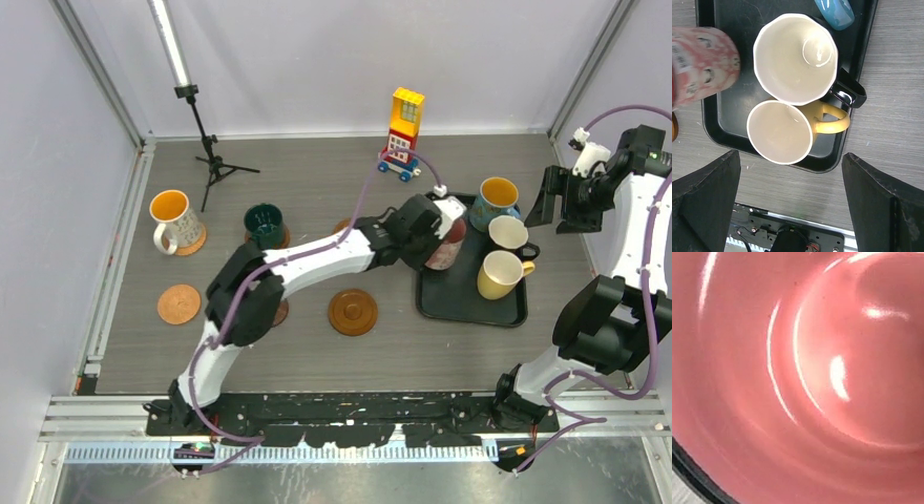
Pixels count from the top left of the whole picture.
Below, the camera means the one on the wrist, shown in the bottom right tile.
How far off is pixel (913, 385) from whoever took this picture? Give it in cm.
Somewhere near 12.3 centimeters.
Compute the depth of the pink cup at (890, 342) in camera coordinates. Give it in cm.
About 12.5 centimeters from the camera.
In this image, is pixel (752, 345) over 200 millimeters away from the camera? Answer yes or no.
no
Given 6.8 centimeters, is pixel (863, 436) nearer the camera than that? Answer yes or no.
no
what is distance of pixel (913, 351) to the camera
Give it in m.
Roughly 0.124 meters from the viewpoint.
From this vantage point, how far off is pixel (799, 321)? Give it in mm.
Depth: 128 millimeters.
